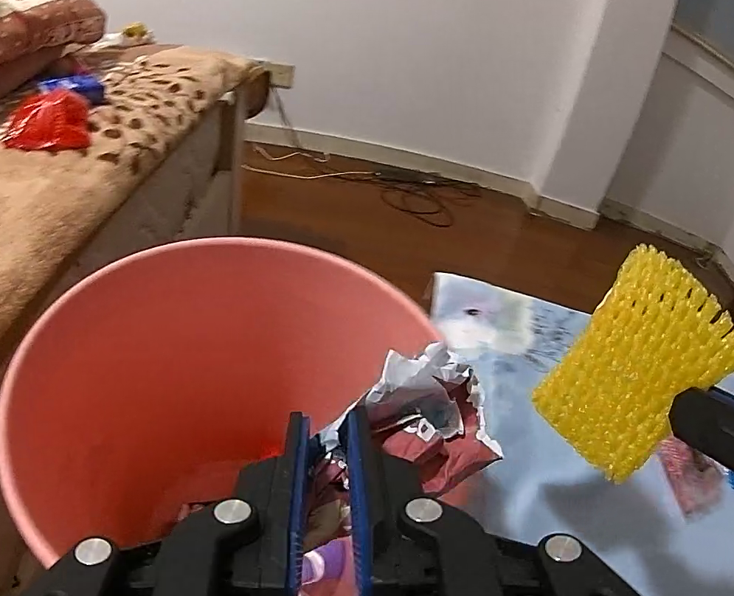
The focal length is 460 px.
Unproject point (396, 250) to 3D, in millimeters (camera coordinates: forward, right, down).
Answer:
(1291, 85, -136)

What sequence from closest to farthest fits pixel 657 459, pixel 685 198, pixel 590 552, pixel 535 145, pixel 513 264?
pixel 590 552, pixel 657 459, pixel 513 264, pixel 535 145, pixel 685 198

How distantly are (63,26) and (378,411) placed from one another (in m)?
0.68

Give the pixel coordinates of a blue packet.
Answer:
(75,85)

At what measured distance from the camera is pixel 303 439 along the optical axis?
0.11m

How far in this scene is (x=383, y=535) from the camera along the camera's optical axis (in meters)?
0.07

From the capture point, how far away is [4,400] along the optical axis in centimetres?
15.1

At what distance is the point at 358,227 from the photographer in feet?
4.39

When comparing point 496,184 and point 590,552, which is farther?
point 496,184

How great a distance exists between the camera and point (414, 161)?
167.3cm

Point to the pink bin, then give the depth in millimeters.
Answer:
(149,380), 270 millimeters

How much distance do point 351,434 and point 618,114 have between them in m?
1.75

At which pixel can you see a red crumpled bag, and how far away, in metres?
(49, 119), 0.347 metres

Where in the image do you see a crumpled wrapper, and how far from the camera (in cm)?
[425, 403], 13.9 cm

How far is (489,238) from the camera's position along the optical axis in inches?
57.69

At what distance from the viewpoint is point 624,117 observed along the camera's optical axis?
1.40 meters

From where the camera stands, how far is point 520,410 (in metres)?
0.26

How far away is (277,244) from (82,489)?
193 millimetres

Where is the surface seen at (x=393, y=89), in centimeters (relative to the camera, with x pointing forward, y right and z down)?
(151.8, 10.7, -75.0)

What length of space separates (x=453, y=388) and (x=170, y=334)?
0.20 meters

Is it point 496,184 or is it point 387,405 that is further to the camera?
point 496,184
